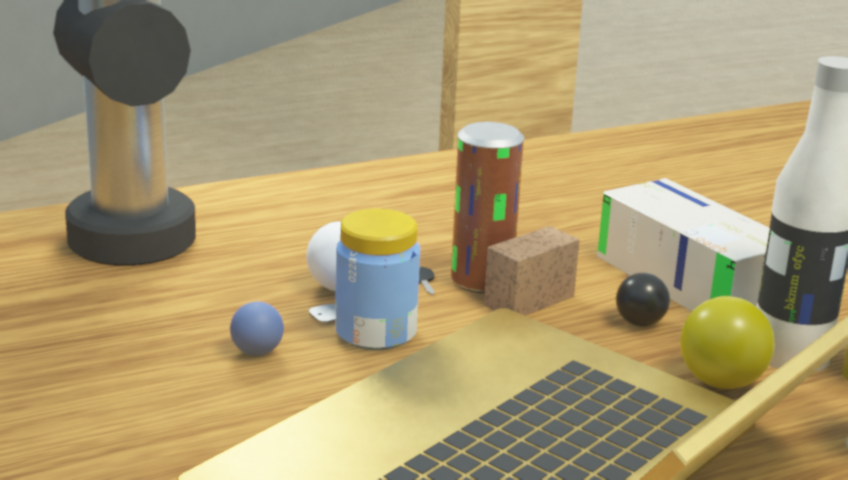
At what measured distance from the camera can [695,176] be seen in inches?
52.95

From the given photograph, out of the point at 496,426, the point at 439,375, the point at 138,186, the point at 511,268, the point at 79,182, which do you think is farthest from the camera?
the point at 79,182

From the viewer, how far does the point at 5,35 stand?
359.3cm

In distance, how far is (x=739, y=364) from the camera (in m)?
0.909

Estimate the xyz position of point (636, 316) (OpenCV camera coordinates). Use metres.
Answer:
(0.166, 0.060, 1.011)

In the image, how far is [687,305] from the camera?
3.478 feet

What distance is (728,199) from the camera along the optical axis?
4.230 feet

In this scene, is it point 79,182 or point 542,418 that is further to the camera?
point 79,182

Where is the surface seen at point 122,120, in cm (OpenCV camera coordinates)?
(-24.7, -9.8, 106.4)

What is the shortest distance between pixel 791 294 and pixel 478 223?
0.250 meters

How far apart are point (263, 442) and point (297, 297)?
234 millimetres

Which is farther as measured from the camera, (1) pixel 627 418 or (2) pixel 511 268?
(2) pixel 511 268

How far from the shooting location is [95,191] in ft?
3.611

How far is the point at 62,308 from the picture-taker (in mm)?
1021

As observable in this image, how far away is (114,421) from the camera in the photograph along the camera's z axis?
2.866ft

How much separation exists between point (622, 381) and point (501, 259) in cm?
15.4

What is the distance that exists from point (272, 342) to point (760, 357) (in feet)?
1.145
